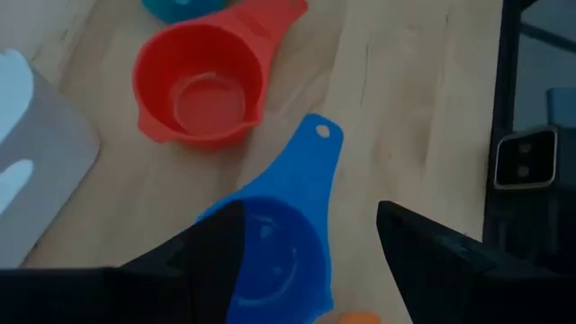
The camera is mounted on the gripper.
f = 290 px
Prompt: Work out how far left or right the white basket at (37, 154) is from the claw.
1: left 128 mm 2: right 128 mm
Response: 1

Prompt: Estimate the vertical offset, in the gripper's frame, from the end-effector axis to the white basket at (37, 154).
Response: up 14 mm

Prompt: How far ahead along the tool axis is the white basket at (37, 154) from the TCP?
1: 106 mm 2: 57 mm 3: 197 mm 4: 31 mm
Response: 4

